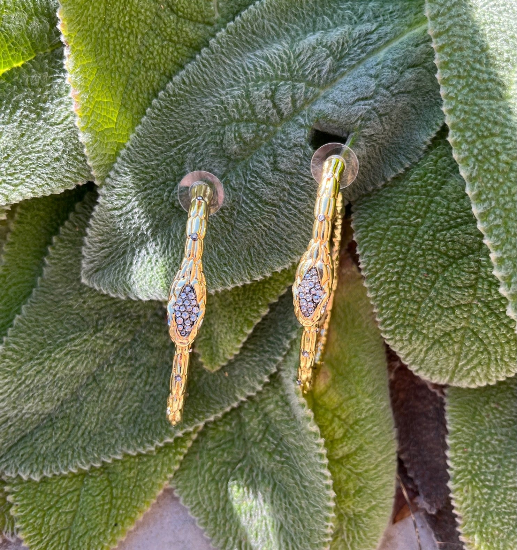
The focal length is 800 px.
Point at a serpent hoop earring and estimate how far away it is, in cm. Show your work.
Position in the image: (190, 280)
Edge pixels: (173, 423), (204, 172)
Size in the image = sqrt((204 - 173)^2 + (423 - 172)^2) = 253 px
Actual size ≈ 5.1 cm
Distance from the camera = focal length * actual size / size in the image = 800 * 5.1 / 253 = 16.1 cm
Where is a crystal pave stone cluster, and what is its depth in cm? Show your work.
Position in the image: (186, 310)
Edge pixels: (183, 335), (188, 284)
Size in the image = sqrt((188 - 183)^2 + (335 - 284)^2) = 51 px
Actual size ≈ 1.0 cm
Distance from the camera = focal length * actual size / size in the image = 800 * 1.0 / 51 = 15.7 cm
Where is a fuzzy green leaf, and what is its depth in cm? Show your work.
Position in the image: (237, 317)
Edge pixels: (200, 358), (290, 268)
Size in the image = sqrt((290 - 200)^2 + (358 - 268)^2) = 127 px
Actual size ≈ 2.8 cm
Distance from the camera = focal length * actual size / size in the image = 800 * 2.8 / 127 = 17.6 cm
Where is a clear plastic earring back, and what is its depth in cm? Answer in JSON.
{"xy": [340, 154], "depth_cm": 16.3}
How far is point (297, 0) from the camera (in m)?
0.176
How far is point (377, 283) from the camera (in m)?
0.169
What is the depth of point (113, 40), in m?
0.168
